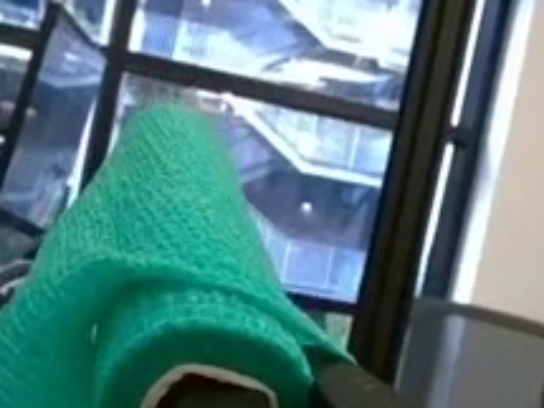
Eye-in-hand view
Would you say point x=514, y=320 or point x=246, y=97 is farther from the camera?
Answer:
point x=246, y=97
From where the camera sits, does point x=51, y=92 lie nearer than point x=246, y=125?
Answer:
yes
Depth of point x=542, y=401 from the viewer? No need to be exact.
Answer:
2.1 m
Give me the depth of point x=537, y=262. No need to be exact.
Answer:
3.5 m
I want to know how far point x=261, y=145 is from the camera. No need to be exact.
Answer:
3.6 m
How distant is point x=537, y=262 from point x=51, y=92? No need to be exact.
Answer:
2.8 m
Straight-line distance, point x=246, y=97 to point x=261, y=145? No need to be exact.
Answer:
0.2 m
